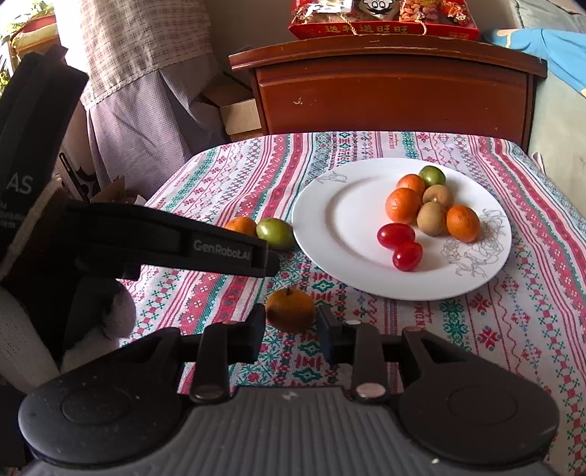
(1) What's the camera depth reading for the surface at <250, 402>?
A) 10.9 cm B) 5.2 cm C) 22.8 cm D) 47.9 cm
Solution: B
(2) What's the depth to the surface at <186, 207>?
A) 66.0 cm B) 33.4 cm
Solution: B
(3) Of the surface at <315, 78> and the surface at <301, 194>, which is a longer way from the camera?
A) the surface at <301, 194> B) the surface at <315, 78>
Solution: B
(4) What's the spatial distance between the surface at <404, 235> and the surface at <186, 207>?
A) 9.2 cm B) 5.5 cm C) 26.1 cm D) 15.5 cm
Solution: C
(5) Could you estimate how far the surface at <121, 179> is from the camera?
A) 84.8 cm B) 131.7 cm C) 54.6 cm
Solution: C
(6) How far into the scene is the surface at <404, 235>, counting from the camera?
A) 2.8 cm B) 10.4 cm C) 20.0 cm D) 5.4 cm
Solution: C
